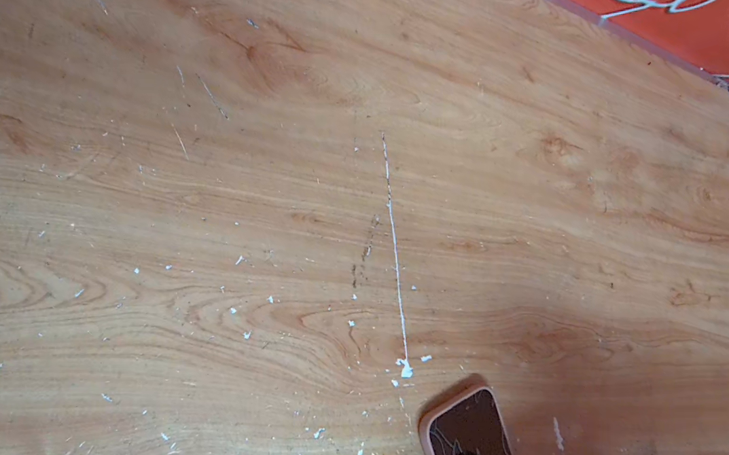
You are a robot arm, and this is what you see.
Could you tell me how far apart the spot at pixel (699, 210) and the spot at pixel (395, 346) really are (mm)?
Answer: 475 millimeters
Could you tell me how far apart the spot at pixel (567, 269) and the spot at pixel (454, 284) really are (mm)?
Answer: 143 millimeters
Could you tell me how far apart the spot at pixel (189, 100) and the spot at pixel (218, 164) really are (mm)?
Answer: 43 millimeters
Camera distance of the spot at pixel (548, 46) (mm)?
Answer: 513 millimeters
From where this photo was taken, how far away is the spot at pixel (699, 210) (mm)?
Answer: 613 millimeters
